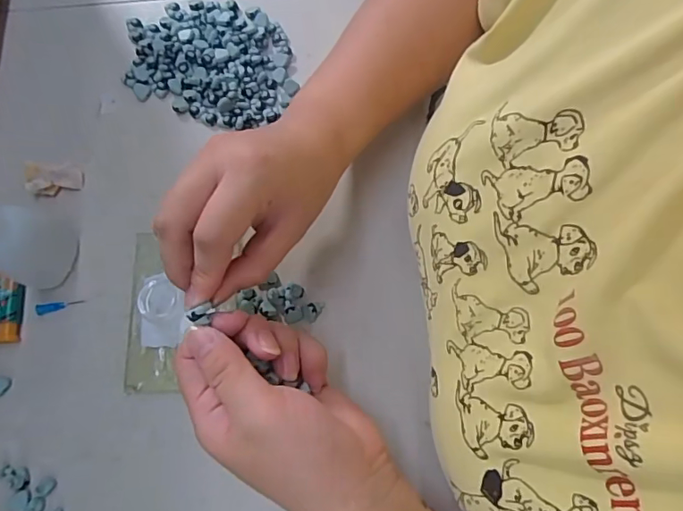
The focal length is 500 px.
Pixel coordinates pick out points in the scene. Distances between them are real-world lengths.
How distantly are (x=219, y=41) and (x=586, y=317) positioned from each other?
0.333 meters

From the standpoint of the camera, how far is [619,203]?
0.600 feet

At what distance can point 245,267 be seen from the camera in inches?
9.85

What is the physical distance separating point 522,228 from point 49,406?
0.993 feet

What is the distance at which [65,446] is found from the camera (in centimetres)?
30.8

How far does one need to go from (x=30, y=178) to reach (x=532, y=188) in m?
0.333

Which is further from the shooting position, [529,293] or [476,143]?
[476,143]

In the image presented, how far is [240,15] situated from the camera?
15.66 inches

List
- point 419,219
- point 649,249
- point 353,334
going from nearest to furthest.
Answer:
1. point 649,249
2. point 419,219
3. point 353,334

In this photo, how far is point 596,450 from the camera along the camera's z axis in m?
0.180

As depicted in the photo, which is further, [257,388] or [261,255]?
[261,255]

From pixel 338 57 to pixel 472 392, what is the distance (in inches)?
8.43

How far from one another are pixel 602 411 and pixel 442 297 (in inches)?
3.65

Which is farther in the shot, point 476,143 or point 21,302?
point 21,302

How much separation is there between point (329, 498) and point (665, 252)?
161mm

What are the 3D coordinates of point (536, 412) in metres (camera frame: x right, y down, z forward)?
(0.081, 0.065, 0.206)

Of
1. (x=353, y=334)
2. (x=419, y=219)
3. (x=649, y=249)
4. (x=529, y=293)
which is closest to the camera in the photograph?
(x=649, y=249)

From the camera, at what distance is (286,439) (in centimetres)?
21.0

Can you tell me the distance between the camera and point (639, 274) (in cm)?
17.3

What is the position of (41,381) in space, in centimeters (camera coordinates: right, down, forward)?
(-19.4, 8.1, 32.0)

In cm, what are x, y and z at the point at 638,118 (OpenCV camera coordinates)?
(10.7, -4.9, 17.9)

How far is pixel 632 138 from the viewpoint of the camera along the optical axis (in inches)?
7.10

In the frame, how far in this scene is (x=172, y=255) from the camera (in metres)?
0.237
